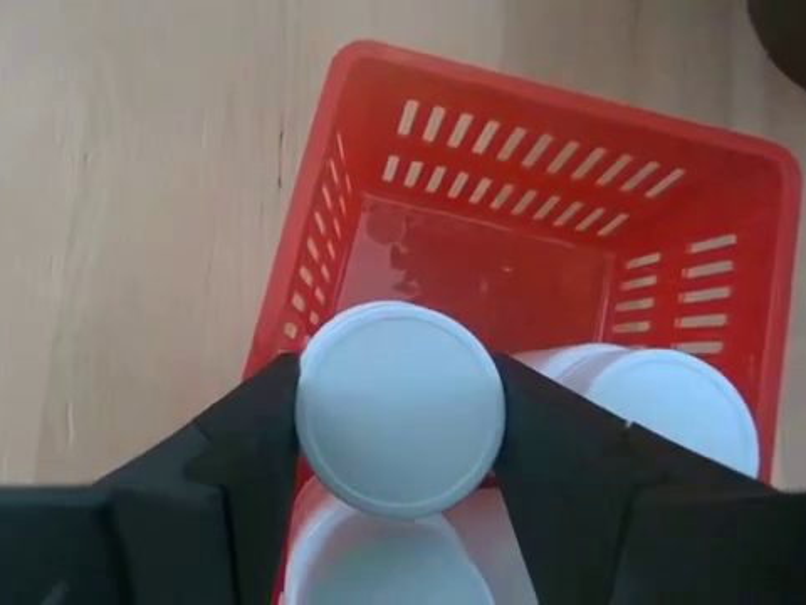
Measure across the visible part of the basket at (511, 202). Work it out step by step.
Physical size ≈ 11.4 cm
Opposite edges: (291, 204), (788, 304)
Apparent size = √((788 − 291)² + (304 − 204)²) = 507 px
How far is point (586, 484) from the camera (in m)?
0.068
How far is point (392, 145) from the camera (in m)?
0.153
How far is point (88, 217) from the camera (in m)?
0.177
